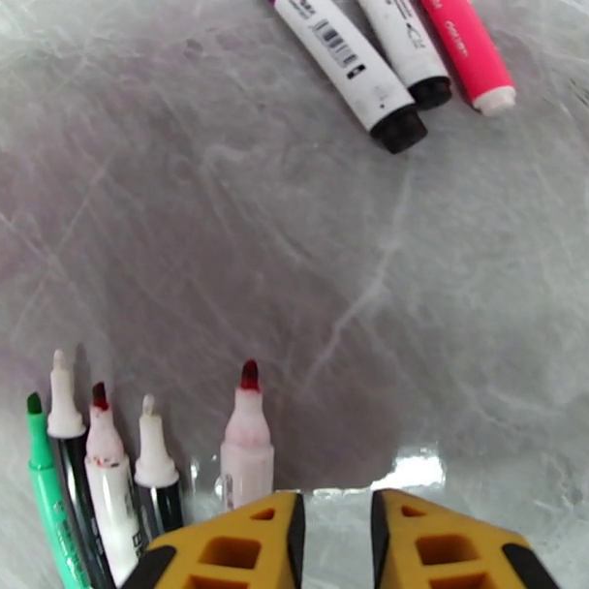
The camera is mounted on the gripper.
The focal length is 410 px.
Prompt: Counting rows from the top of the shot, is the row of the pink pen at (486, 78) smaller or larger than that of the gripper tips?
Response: smaller

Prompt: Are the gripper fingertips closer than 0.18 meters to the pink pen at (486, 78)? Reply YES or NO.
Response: YES

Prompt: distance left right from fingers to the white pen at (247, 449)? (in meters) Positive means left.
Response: 0.029

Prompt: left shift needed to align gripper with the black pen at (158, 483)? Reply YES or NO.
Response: YES

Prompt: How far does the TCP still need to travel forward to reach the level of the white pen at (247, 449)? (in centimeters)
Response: 1.9

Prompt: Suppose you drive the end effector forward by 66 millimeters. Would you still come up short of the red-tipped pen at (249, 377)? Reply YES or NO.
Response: NO

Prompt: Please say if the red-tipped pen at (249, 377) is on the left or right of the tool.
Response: left

